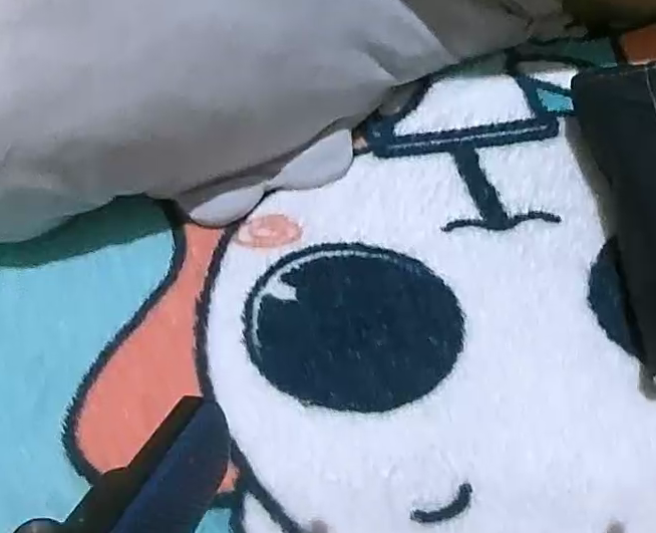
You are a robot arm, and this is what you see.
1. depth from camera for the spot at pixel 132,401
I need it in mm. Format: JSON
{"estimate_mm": 293}
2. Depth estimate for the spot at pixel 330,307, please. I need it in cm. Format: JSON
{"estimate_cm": 29.2}
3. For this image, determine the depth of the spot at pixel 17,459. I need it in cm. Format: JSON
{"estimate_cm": 29.0}
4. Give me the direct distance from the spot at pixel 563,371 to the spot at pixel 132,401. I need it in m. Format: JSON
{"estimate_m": 0.203}
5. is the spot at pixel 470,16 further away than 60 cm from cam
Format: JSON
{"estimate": false}
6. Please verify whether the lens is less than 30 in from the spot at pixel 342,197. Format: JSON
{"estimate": true}
